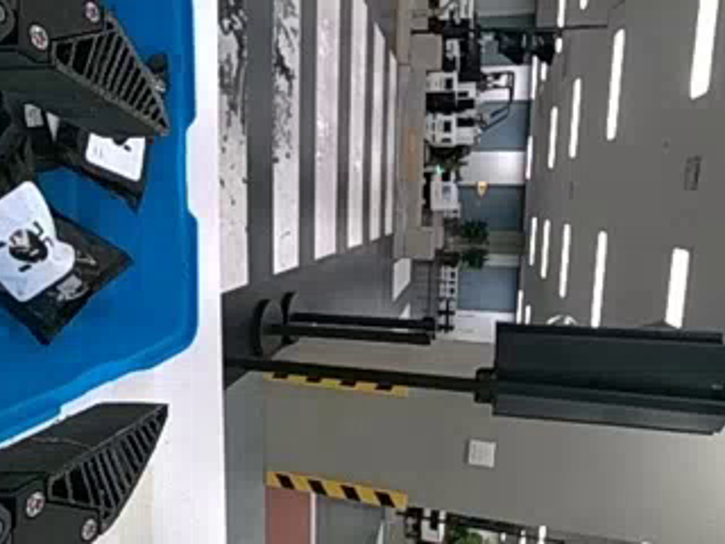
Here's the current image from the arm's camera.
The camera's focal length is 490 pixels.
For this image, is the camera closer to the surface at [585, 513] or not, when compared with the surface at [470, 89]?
Yes

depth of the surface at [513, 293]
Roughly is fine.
11.2 m

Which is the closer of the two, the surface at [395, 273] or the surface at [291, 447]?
The surface at [291, 447]

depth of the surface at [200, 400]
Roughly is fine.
0.6 m

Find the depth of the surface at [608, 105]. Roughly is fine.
6.4 m

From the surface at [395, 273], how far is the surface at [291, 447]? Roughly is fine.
4.7 m

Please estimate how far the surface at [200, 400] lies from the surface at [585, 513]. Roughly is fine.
2.4 m

